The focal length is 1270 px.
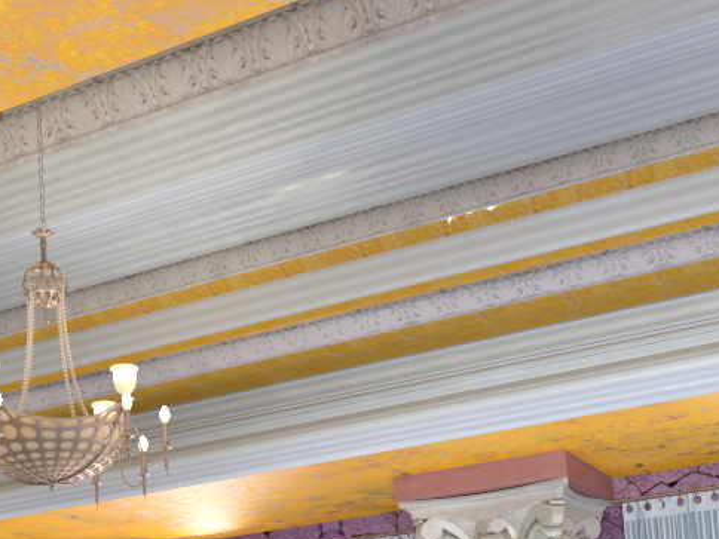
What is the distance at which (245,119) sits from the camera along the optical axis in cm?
625

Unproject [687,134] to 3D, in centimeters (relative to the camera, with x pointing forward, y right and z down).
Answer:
(587, 140, -55)

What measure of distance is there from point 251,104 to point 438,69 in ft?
2.97

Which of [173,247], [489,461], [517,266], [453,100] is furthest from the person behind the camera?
[489,461]

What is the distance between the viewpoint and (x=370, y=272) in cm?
654

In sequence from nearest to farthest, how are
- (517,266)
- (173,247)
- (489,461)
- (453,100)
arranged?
(453,100) < (517,266) < (173,247) < (489,461)

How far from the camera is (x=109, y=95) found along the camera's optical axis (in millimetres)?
6438

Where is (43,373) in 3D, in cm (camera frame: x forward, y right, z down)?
(729, -182, 58)

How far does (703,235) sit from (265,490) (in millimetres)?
3029

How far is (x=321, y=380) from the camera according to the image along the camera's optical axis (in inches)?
292

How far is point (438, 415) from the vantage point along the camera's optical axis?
673cm

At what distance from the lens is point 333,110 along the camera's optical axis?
610 cm

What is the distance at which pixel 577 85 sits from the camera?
590cm

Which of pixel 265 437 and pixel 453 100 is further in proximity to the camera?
pixel 265 437

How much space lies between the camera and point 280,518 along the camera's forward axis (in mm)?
8624

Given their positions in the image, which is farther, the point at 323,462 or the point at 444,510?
the point at 444,510

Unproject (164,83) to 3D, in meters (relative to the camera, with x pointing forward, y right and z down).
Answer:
(6.33, -0.93, -0.85)

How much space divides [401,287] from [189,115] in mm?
1308

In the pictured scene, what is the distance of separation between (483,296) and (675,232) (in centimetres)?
96

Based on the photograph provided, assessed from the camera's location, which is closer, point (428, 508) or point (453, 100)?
point (453, 100)

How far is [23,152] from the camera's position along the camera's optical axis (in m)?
6.68

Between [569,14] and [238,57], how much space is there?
150 cm

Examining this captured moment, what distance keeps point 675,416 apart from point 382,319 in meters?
1.58
